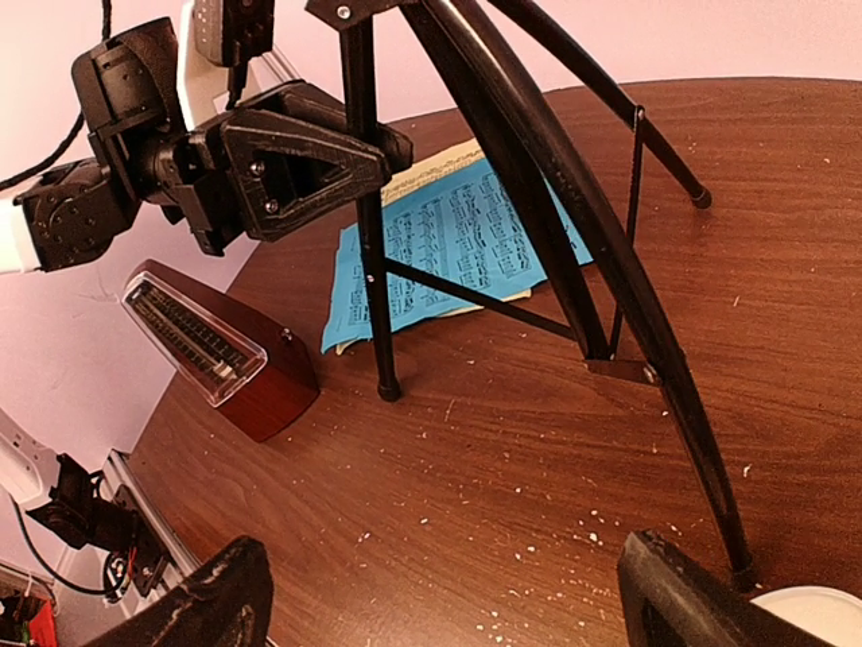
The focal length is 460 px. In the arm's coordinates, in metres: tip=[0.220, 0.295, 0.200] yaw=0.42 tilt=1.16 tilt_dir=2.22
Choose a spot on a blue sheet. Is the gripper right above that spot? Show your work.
Blue sheet: pixel (455, 229)
Going straight down, the gripper lands at: (597, 599)
Offset right in the image ≈ -0.074 m
Offset up in the image ≈ 0.361 m
Image right, in the arm's axes = (cos(yaw), sin(yaw)) = (cos(0.42), sin(0.42)) = (0.913, 0.408)
Image up, in the arm's axes = (-sin(yaw), cos(yaw)) = (-0.408, 0.913)
Move = offset right × image right + offset up × image up = -0.074 × (0.913, 0.408) + 0.361 × (-0.408, 0.913) = (-0.215, 0.299) m
New position = tip + move = (0.220, 0.295) + (-0.215, 0.299) = (0.005, 0.594) m
Distance to move = √((-0.215)² + 0.299²) = 0.368 m
Lined up (within 0.02 m)? 0.368 ≥ 0.02, so no
